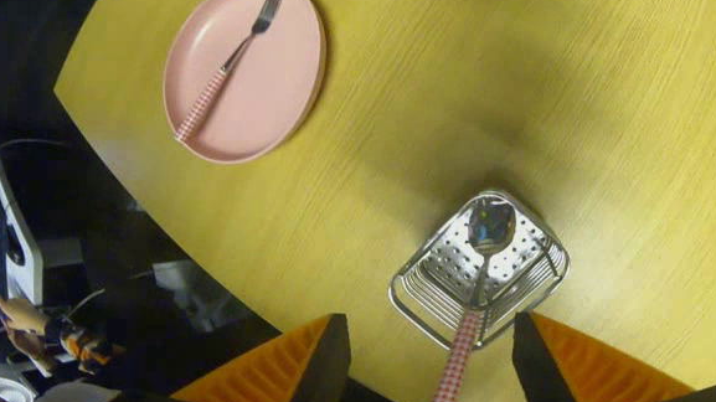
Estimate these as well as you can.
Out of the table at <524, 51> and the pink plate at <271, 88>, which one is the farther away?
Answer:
The pink plate
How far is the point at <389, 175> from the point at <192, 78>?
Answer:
10.2 in
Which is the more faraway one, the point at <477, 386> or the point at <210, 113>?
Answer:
The point at <210, 113>
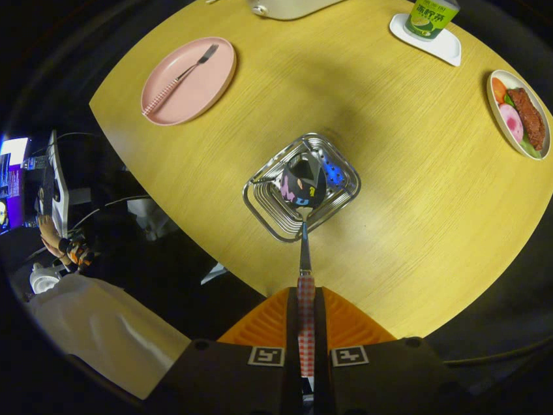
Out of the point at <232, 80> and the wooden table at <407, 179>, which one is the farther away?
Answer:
The point at <232, 80>
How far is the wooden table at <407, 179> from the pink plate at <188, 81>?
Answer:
15.9 in
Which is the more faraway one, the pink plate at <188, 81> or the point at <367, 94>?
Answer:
The pink plate at <188, 81>
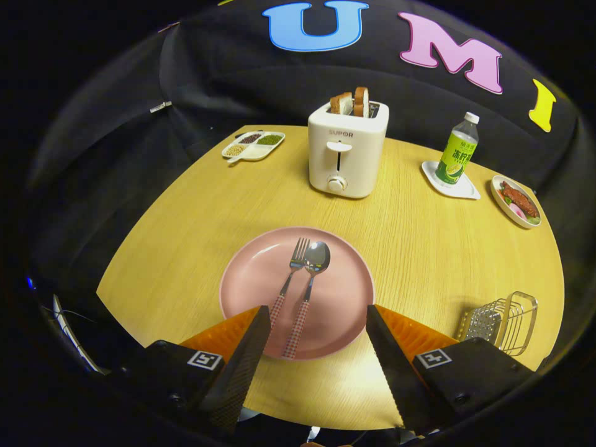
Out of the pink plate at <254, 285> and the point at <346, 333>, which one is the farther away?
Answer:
The pink plate at <254, 285>
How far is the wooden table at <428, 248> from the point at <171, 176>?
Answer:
39.9 in
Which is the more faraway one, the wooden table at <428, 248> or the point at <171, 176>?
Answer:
The point at <171, 176>
